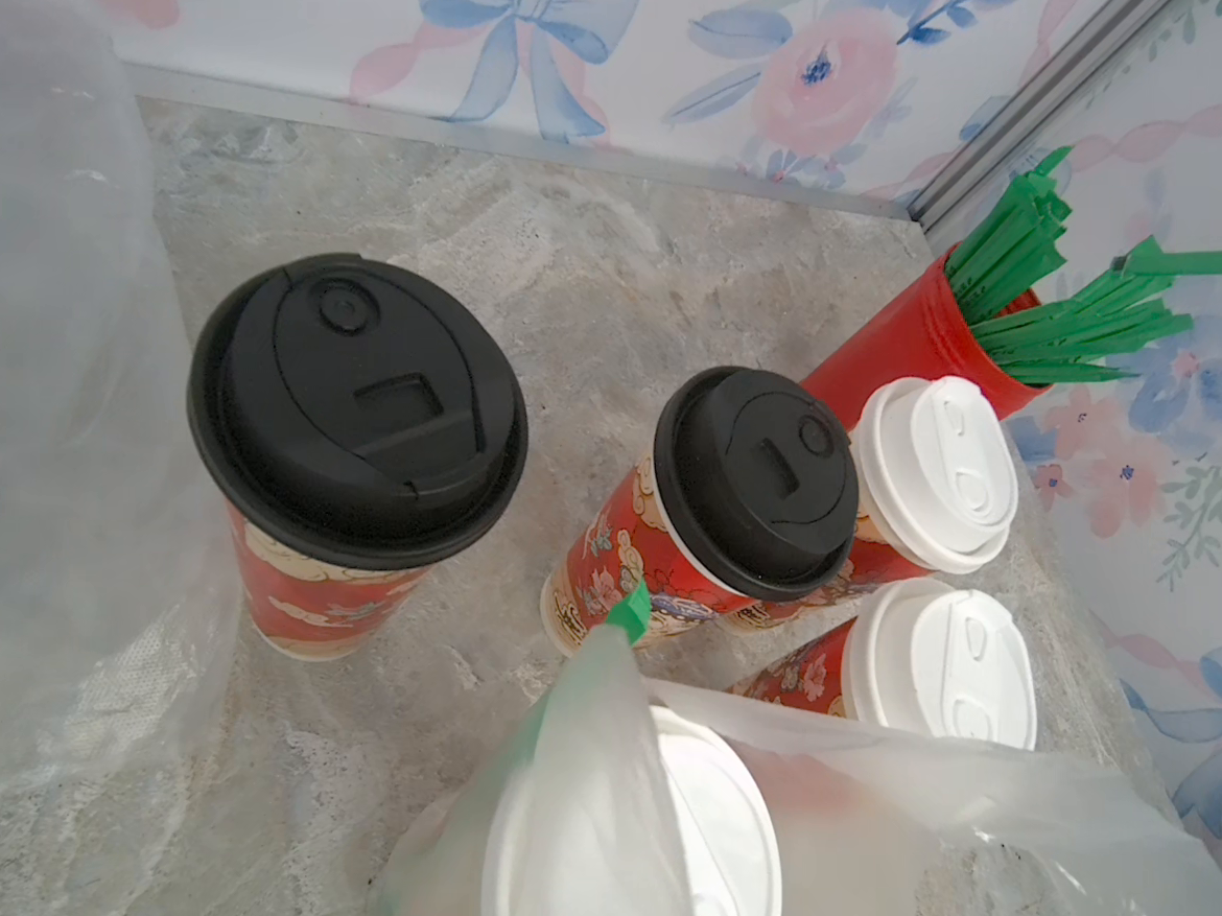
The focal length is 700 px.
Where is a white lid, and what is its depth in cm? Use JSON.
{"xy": [936, 656], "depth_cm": 25.7}
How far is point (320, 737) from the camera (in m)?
0.314
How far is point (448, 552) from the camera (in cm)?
19.6
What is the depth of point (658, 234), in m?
0.526
